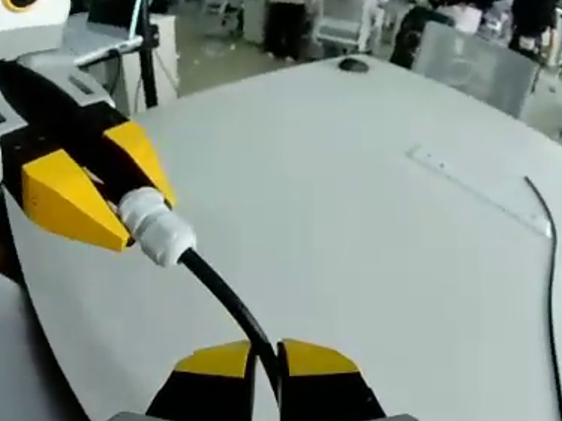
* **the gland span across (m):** 0.018
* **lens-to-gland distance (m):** 0.108
